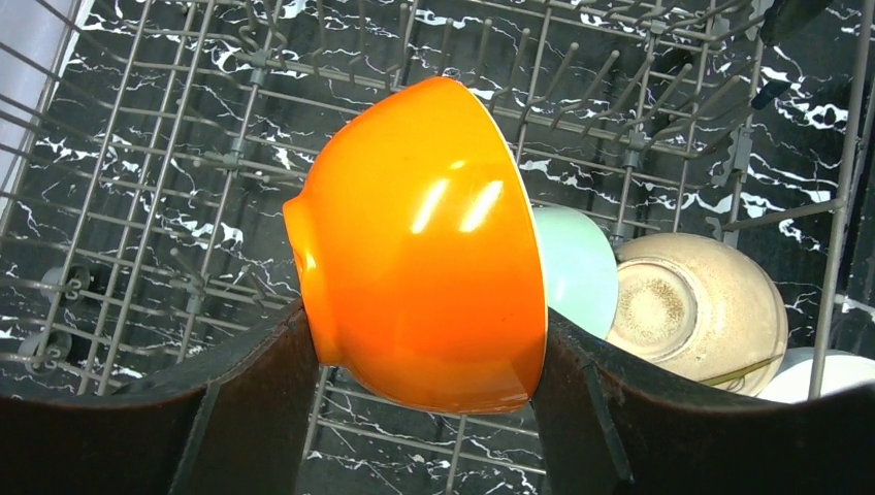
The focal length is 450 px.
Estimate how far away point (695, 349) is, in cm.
23.0
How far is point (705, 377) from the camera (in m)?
0.233
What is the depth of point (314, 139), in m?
0.388
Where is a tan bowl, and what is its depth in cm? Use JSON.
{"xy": [700, 320], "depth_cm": 22.8}
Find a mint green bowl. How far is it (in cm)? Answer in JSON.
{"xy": [578, 262], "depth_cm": 25.3}
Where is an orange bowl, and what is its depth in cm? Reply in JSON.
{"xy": [409, 213], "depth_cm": 10.7}
